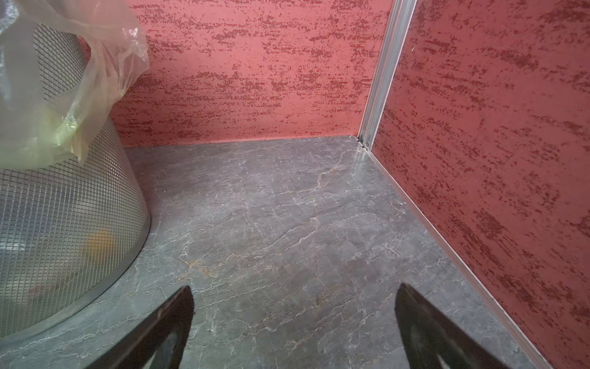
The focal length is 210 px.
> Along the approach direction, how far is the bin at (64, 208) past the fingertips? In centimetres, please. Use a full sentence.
The forward offset of the bin at (64, 208) from the gripper's fingertips along the approach axis is 9.6 centimeters.
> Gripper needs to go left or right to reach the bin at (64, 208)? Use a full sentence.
To reach the bin at (64, 208), the hand has to go left.
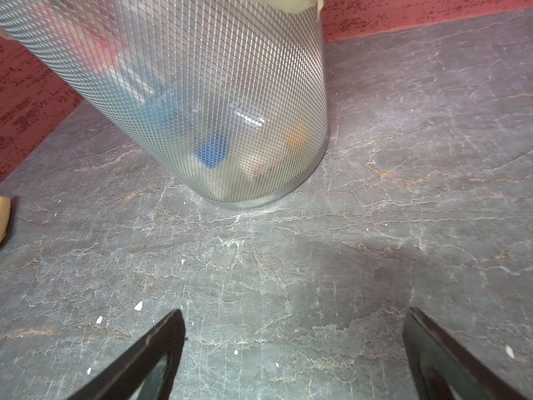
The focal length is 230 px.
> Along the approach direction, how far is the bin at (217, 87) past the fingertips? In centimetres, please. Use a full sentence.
The forward offset of the bin at (217, 87) from the gripper's fingertips along the approach axis is 11.2 centimeters.
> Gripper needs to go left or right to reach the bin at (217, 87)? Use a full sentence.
To reach the bin at (217, 87), the hand has to go left.
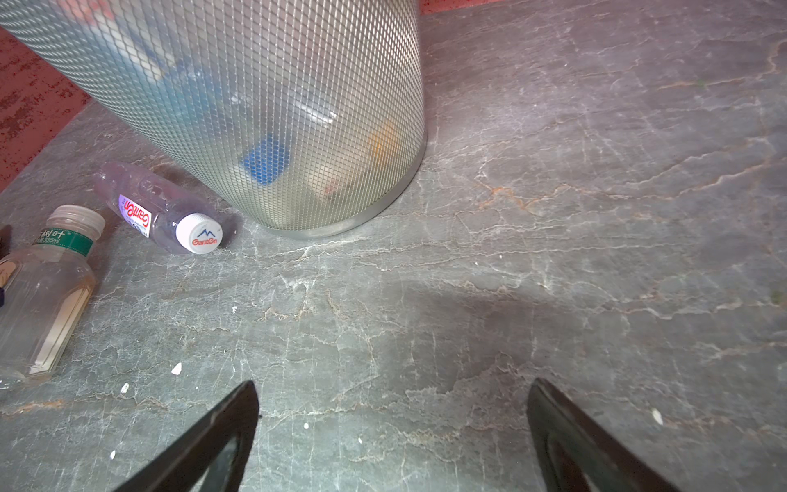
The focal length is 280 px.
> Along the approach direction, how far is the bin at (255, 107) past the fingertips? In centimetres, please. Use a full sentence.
The forward offset of the bin at (255, 107) from the gripper's fingertips along the approach axis is 10.1 centimeters.
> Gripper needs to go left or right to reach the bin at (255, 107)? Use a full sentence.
To reach the bin at (255, 107), the hand has to go left.
